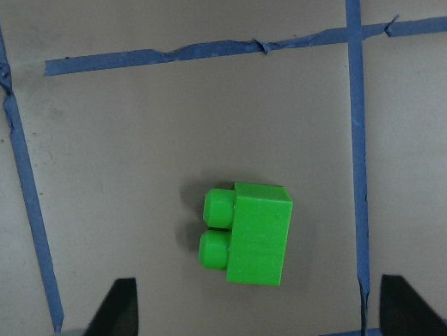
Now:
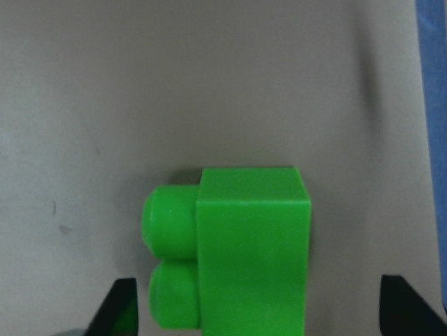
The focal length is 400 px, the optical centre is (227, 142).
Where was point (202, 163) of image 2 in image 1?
[234, 179]
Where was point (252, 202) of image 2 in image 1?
[264, 200]
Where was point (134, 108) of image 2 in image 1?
[202, 146]
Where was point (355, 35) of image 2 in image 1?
[320, 123]
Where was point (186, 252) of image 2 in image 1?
[225, 225]
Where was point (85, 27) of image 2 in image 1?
[185, 103]
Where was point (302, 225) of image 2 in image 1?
[286, 214]
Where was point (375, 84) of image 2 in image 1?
[328, 149]
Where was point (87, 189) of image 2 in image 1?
[167, 188]
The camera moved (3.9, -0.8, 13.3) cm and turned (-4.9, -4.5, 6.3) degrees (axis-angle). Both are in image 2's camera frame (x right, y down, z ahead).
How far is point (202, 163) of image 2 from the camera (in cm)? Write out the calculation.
Same point in image 1: (234, 179)
Lens distortion: small
With the camera's turn undone = (234, 179) rotated by (4.9, 4.5, -6.3) degrees = (268, 142)
Disparity in x = 268 - 202 = 66 px
Pixels from centre = 268 - 227 = 41 px
Depth = (focal length * move right - pixels from centre * move ahead) / disparity = (400 * 3.9 - 41 * 13.3) / 66 = (1560 - 545.3) / 66 = 1014.7 / 66 = 15.4 cm
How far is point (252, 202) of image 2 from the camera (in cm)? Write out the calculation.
Same point in image 1: (264, 200)
Lens distortion: small
With the camera's turn undone = (264, 200) rotated by (4.9, 4.5, -6.3) degrees = (300, 160)
Disparity in x = 300 - 252 = 48 px
Pixels from centre = 300 - 227 = 73 px
Depth = (focal length * move right - pixels from centre * move ahead) / disparity = (400 * 3.9 - 73 * 13.3) / 48 = (1560 - 970.9) / 48 = 589.1 / 48 = 12.3 cm
